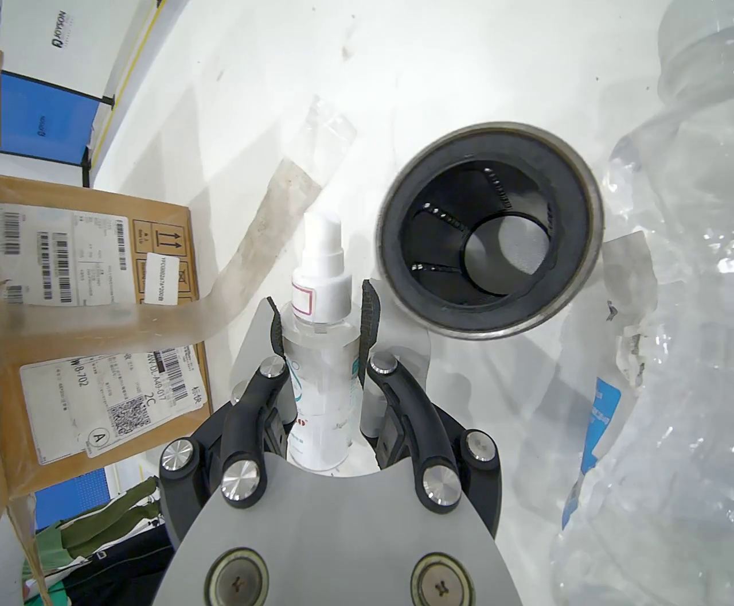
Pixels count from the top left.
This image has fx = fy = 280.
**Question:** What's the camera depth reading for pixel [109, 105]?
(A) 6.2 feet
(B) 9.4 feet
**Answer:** B

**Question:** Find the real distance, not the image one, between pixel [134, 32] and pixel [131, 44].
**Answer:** 0.4 feet

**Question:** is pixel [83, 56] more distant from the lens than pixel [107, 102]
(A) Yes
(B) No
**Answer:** B

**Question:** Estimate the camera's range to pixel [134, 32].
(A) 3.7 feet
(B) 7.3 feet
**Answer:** B

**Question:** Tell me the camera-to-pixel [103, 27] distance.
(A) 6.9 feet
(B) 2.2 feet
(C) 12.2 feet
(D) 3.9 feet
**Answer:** A

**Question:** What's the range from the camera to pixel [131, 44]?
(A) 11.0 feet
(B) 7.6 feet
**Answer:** B

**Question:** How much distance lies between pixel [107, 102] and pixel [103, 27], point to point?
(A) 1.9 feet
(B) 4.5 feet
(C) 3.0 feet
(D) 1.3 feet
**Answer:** C

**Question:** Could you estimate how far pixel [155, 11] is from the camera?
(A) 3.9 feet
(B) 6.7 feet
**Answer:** B

